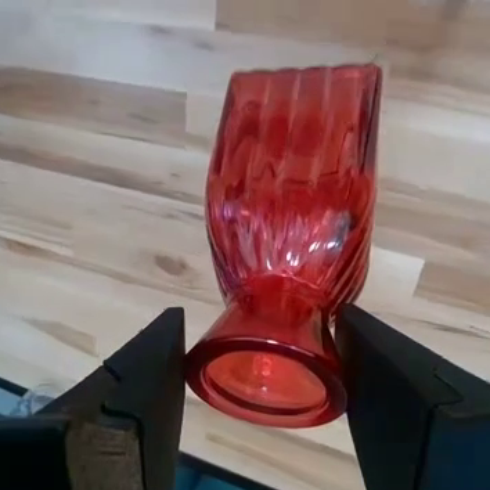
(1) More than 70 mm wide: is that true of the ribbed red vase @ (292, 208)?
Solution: No.
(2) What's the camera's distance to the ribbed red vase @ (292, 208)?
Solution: ~107 mm.
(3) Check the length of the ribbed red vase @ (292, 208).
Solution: ~91 mm.
